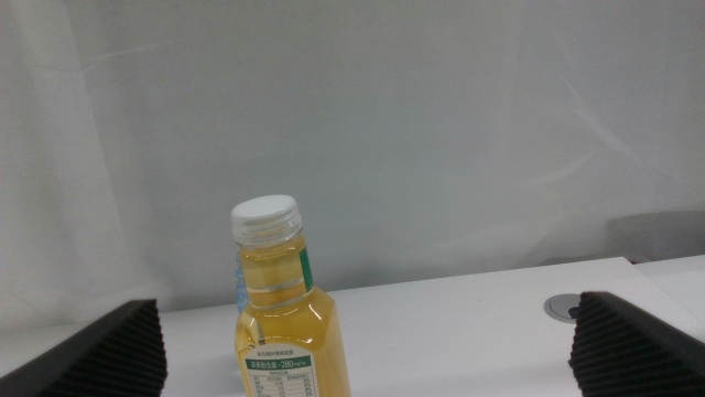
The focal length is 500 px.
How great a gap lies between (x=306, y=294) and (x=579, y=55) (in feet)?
1.49

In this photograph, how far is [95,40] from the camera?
533 millimetres

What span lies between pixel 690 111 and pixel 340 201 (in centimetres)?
43.4

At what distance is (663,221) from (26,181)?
781 millimetres

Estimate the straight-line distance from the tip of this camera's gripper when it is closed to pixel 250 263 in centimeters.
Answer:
16.9

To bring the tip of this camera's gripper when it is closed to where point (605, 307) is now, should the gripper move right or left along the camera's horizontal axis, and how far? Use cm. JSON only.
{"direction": "right", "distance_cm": 4.7}

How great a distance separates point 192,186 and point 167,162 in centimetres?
3.9

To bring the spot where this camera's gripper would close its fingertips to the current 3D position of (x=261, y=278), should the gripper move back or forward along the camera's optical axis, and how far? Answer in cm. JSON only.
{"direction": "forward", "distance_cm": 16.1}

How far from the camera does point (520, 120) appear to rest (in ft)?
1.93

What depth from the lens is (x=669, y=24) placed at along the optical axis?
0.56 meters

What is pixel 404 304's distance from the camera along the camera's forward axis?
56.1 centimetres

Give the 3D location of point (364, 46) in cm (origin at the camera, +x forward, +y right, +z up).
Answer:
(54.8, 2.1, 17.0)

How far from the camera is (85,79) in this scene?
1.786 feet

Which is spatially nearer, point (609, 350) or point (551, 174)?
point (609, 350)

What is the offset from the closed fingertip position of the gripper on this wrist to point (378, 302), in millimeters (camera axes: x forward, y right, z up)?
(452, 31, -84)

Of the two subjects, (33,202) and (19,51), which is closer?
(19,51)

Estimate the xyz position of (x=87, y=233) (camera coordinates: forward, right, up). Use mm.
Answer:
(600, -309, -38)

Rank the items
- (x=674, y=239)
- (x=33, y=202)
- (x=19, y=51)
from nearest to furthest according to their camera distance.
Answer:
(x=19, y=51), (x=33, y=202), (x=674, y=239)

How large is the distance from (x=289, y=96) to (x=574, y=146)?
0.35 meters

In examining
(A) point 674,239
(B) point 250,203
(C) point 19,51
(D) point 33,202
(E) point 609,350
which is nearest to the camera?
(E) point 609,350

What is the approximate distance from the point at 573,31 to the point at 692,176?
0.822ft

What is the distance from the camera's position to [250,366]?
300 millimetres

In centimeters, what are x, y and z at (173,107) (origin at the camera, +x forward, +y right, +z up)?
(55.9, -19.2, 10.5)

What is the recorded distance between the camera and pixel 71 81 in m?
0.54

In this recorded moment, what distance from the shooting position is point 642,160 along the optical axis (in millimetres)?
616

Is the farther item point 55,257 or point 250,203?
point 55,257

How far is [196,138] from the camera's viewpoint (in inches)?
22.49
